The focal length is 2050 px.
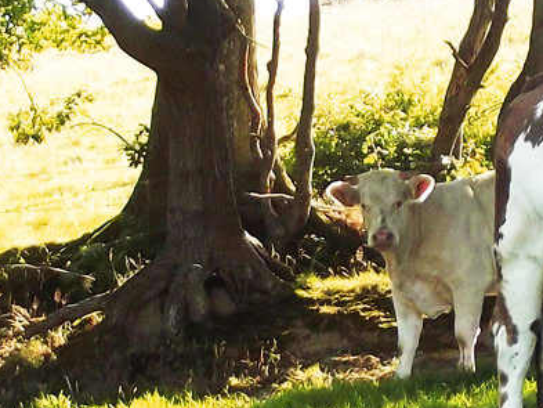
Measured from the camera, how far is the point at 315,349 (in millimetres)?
16682

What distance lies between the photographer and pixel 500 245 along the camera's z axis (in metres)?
11.2

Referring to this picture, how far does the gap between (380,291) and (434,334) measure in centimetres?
120

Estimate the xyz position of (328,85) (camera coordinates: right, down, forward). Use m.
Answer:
(0.82, -1.72, 29.63)

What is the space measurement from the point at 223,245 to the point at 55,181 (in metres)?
10.3

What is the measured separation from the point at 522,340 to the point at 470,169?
9362 mm

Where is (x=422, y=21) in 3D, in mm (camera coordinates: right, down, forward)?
(3077, -3719, 41824)

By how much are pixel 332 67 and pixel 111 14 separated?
19.0 m

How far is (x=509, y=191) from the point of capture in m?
11.3

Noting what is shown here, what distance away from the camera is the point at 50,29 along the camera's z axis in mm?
18356

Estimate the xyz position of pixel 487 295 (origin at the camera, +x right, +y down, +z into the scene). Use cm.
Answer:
(168, 71, 1590)

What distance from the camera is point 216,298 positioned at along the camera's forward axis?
17.2 meters

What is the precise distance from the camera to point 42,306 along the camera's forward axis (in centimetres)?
1905

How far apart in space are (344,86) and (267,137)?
1070cm

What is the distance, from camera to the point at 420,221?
1585 cm

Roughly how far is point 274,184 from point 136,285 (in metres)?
2.53

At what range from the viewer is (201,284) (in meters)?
17.0

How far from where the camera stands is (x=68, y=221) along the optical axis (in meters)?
22.7
